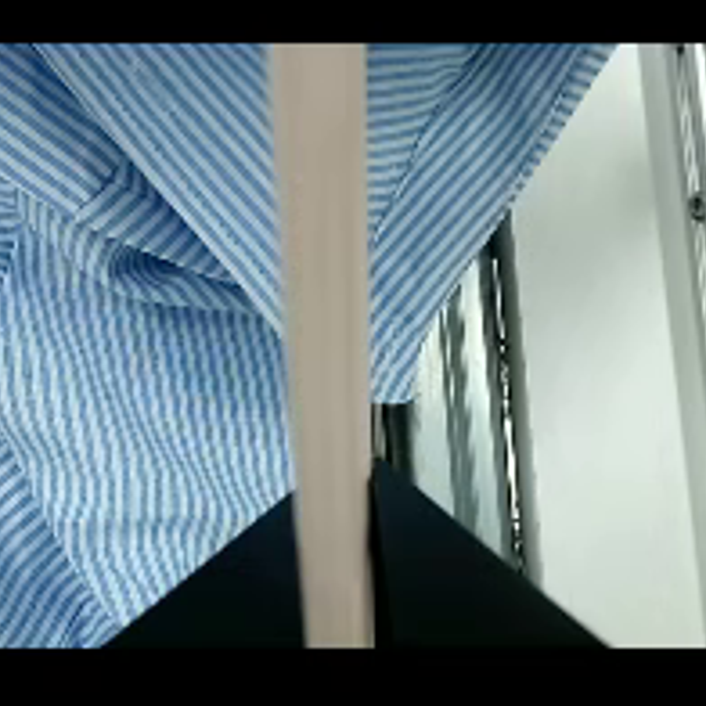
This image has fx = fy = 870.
How much depth separates the spot at pixel x=250, y=416 from the spot at pixel x=660, y=552? I need it in cm. Tell me briefly.
Answer:
Estimated 6.7 cm.
How much depth separates the spot at pixel x=502, y=603 from the spot at pixel x=398, y=459? I need it in cm. Tell me briefly.
Answer:
Estimated 18.7 cm.
Depth reading at the spot at pixel x=693, y=387? I need it in cm. Tell me briefly.
Answer:
32.4 cm or so.
how far is the spot at pixel x=250, y=416 from the spot at pixel x=502, y=603 in real life
I need it in cm. Tell me briefly.
Answer:
approx 14.4 cm
please estimate depth for the spot at pixel x=556, y=430
I need it in cm. Tell me briefly.
Answer:
Approximately 31.2 cm.
More than 20 cm between the camera and the spot at pixel x=448, y=408?
Answer:
yes
How distant is the spot at pixel x=398, y=459 from the spot at pixel x=660, y=552? I need it in cm. Answer in a sentence.
Answer:
They're about 10.3 cm apart.
